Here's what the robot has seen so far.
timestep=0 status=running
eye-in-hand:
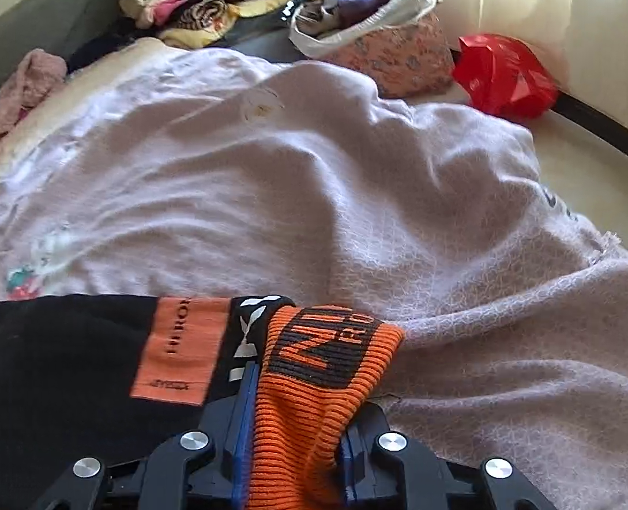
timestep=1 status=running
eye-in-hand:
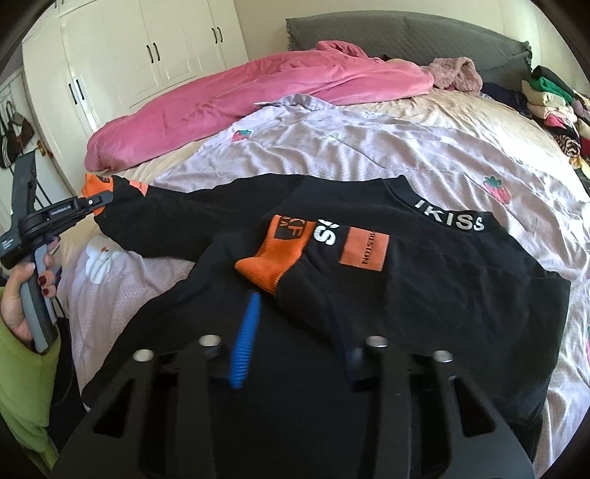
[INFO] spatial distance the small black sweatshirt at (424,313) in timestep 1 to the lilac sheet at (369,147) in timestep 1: 28.7 centimetres
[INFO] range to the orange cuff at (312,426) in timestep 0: 8.5 centimetres
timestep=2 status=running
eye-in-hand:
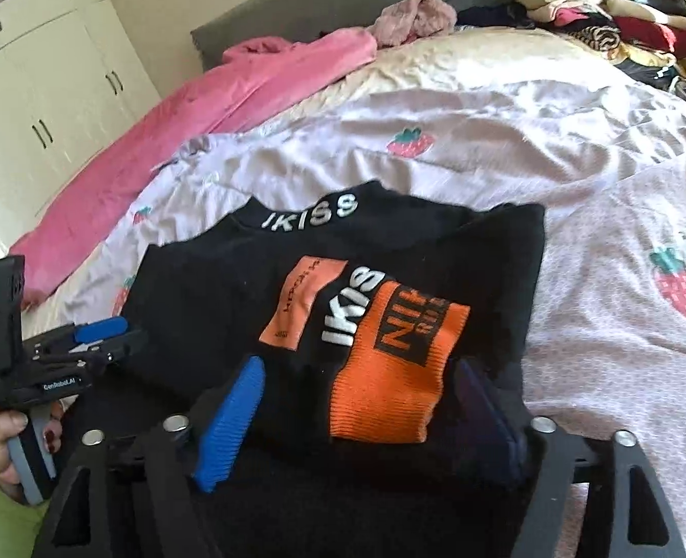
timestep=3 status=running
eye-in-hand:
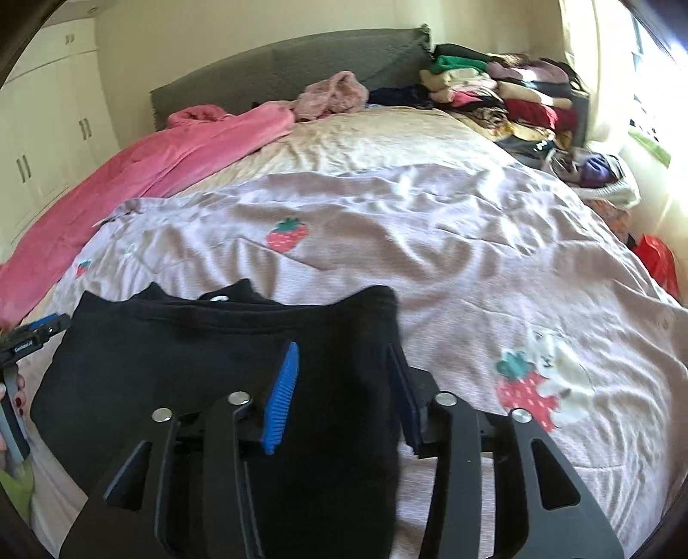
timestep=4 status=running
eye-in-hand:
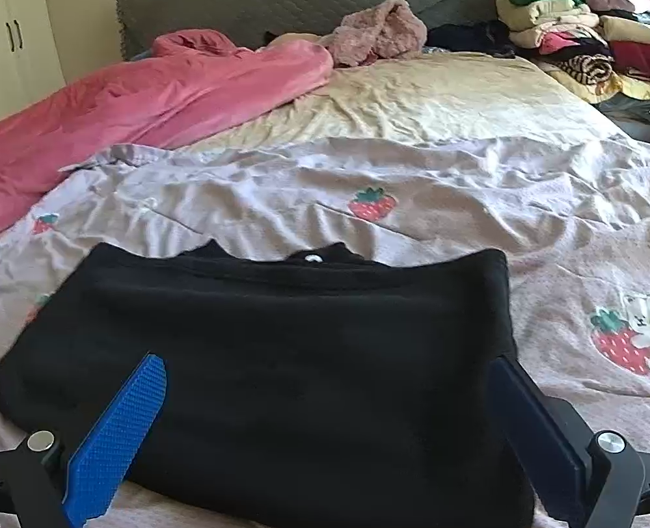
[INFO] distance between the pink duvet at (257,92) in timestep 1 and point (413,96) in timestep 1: 62.7 centimetres
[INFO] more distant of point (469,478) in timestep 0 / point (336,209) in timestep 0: point (336,209) in timestep 0
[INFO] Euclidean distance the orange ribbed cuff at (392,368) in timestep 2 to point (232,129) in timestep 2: 80.1 centimetres
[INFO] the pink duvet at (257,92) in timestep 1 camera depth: 63.9 centimetres
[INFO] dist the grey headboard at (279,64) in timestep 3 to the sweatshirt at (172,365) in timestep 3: 197.0 centimetres
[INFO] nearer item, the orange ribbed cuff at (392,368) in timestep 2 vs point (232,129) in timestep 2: the orange ribbed cuff at (392,368) in timestep 2
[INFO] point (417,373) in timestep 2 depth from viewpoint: 14.4 centimetres
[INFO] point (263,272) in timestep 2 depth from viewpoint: 24.0 centimetres
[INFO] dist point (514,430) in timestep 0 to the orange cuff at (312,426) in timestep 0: 6.3 centimetres
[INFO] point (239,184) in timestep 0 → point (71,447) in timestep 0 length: 16.1 centimetres
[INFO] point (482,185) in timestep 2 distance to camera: 23.9 centimetres
